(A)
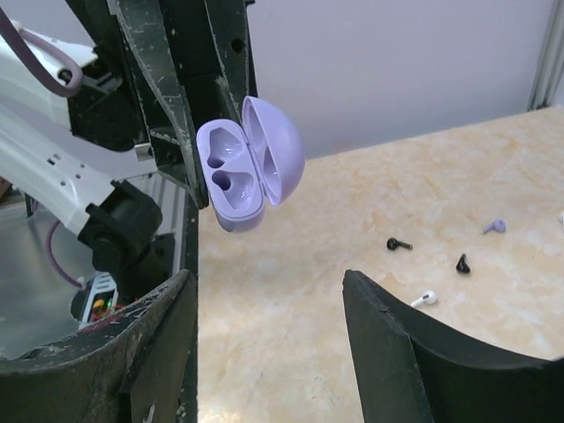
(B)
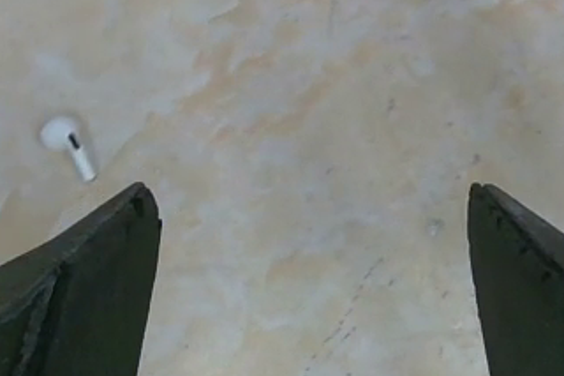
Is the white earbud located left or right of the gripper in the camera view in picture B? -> Left.
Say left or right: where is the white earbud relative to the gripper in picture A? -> Right.
